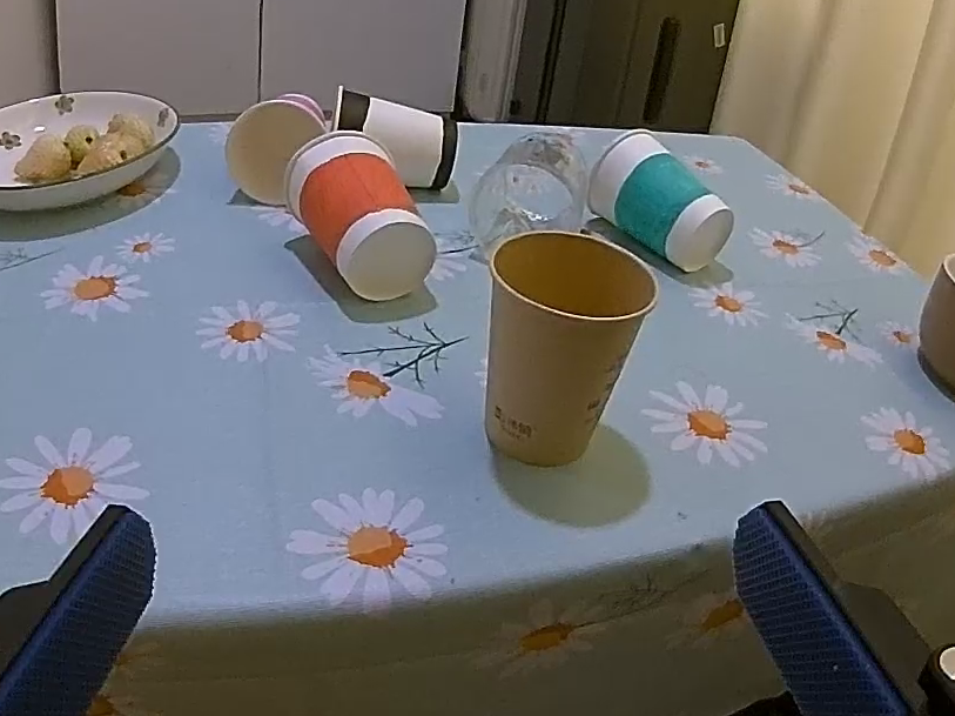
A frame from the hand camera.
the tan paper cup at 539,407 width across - 5.7 cm
